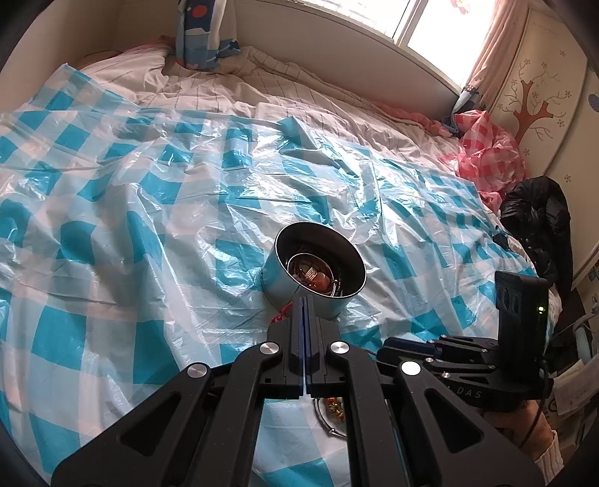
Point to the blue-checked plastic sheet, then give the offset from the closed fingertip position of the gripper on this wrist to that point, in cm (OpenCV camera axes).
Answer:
[112, 232], offset (-19.3, -4.7, 5.3)

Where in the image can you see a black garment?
(539, 224)

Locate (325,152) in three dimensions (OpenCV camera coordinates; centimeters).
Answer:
(6.1, -20.4, 48.3)

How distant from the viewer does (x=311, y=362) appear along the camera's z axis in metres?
0.075

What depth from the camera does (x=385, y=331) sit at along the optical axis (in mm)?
236

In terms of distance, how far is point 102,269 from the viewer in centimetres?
16.3

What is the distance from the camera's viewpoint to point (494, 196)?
733mm

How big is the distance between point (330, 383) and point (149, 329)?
161mm

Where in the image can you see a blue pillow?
(202, 33)

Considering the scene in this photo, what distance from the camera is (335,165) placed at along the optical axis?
47.9 centimetres

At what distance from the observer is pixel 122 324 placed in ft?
0.491

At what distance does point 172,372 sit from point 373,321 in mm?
207

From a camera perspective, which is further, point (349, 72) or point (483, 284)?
point (349, 72)

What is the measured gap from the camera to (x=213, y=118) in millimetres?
448

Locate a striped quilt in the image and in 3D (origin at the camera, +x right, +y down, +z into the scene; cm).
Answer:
(299, 86), at (0.8, -61.1, 74.8)

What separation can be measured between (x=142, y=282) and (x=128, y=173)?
6.83 inches

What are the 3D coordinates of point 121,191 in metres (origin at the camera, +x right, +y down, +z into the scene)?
(-0.201, -0.060, 0.202)

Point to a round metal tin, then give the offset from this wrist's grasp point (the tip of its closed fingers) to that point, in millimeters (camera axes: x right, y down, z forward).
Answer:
(314, 277), offset (18, 0, 113)

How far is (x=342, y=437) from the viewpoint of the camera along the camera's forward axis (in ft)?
0.441

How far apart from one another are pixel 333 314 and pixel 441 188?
64.3cm

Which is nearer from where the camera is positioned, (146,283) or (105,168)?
(146,283)

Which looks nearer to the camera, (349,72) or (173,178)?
(173,178)
